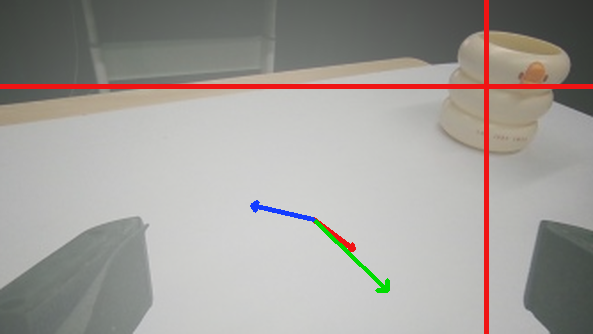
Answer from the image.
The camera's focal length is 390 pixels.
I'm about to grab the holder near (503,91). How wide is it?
0.099 m
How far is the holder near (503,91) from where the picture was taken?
0.361 m
